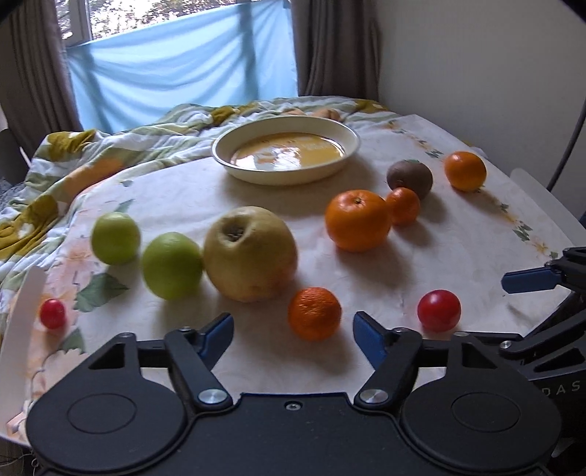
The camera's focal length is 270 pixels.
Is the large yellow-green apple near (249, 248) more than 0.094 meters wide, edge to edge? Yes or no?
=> no
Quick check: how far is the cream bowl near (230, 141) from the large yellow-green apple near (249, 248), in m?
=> 0.264 meters
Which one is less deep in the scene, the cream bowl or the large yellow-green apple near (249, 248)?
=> the large yellow-green apple
